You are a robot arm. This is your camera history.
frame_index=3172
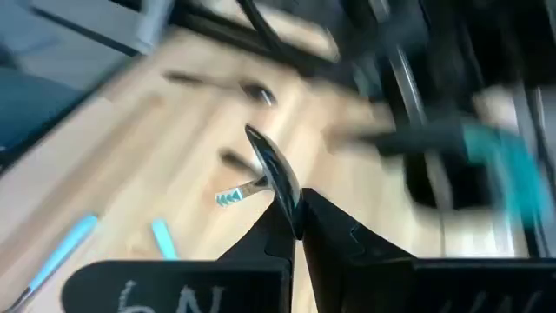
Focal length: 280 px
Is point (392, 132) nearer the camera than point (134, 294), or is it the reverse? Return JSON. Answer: {"value": "point (134, 294)"}
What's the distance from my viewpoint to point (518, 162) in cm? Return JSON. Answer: {"value_cm": 47.3}
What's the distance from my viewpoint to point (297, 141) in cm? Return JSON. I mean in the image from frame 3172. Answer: {"value_cm": 47.6}
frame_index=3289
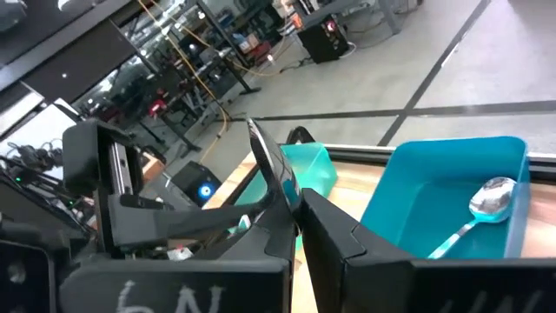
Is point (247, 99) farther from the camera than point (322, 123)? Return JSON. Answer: {"value": true}
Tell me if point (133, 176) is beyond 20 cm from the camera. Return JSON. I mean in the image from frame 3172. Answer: {"value": true}
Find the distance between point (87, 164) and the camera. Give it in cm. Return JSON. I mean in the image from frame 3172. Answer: {"value_cm": 38.4}
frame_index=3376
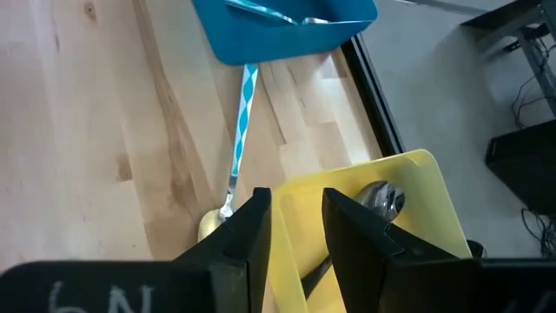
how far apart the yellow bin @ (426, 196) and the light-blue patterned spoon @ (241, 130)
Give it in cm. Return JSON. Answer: {"value_cm": 19.7}
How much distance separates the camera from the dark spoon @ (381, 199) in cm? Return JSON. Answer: {"value_cm": 27.4}
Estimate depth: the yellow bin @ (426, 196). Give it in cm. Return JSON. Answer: {"value_cm": 28.6}
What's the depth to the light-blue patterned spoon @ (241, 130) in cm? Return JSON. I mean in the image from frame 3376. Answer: {"value_cm": 25.9}
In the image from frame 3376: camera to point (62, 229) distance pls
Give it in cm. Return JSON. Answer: {"value_cm": 19.3}
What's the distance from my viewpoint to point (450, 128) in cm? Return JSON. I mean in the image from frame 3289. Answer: {"value_cm": 153.2}
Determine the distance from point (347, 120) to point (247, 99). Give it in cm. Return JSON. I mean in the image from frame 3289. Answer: {"value_cm": 262.3}
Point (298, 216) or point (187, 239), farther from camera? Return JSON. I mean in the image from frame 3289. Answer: {"value": "point (187, 239)"}
